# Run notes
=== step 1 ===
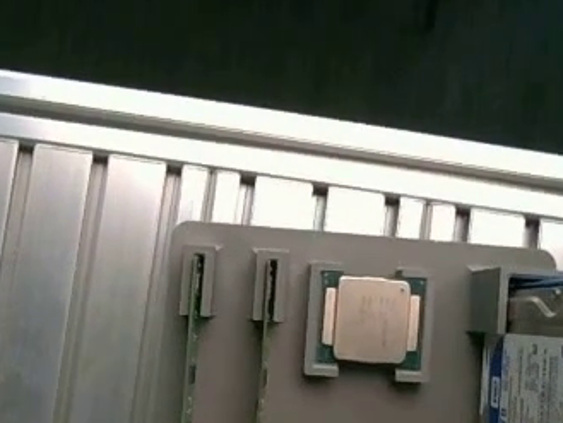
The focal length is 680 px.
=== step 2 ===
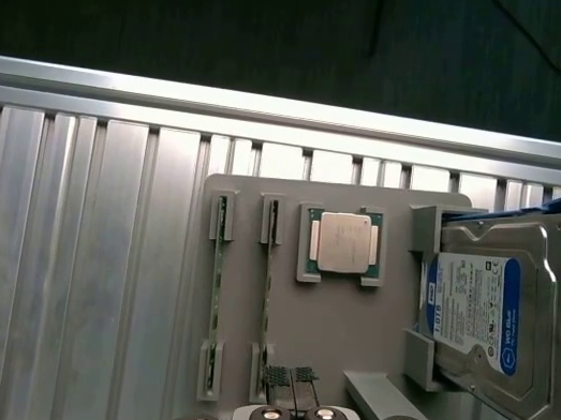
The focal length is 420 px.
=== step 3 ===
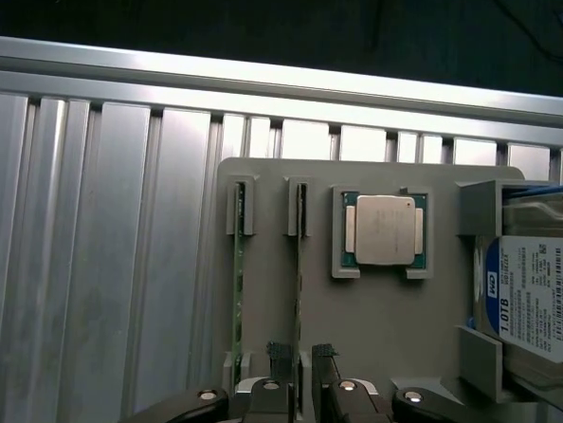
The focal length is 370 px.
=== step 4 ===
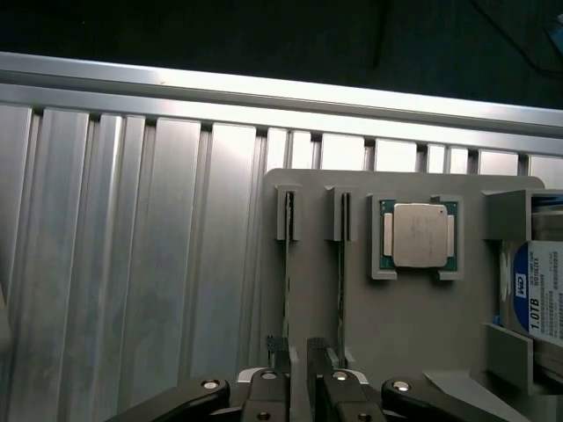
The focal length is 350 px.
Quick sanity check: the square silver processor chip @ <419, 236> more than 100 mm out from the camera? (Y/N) Y
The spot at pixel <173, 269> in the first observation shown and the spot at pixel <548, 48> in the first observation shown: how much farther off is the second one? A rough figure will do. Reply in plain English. Behind the spot at pixel <173, 269> in the first observation shown, at a greater camera distance, sits the spot at pixel <548, 48> in the first observation shown, by 977 mm.
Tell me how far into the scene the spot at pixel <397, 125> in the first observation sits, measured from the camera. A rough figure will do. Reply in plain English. The spot at pixel <397, 125> in the first observation appears at a camera distance of 1269 mm.
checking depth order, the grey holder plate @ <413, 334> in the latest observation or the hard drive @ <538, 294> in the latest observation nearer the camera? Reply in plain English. Between the hard drive @ <538, 294> in the latest observation and the grey holder plate @ <413, 334> in the latest observation, the nearer to the camera turns out to be the hard drive.
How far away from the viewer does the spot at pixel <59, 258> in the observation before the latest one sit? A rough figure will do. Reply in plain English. Looking through the camera, the spot at pixel <59, 258> in the observation before the latest one is about 238 mm away.
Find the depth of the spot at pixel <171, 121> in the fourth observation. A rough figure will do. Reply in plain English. From where the picture was taken, the spot at pixel <171, 121> in the fourth observation is about 247 mm away.
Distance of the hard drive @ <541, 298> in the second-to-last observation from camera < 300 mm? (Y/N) Y
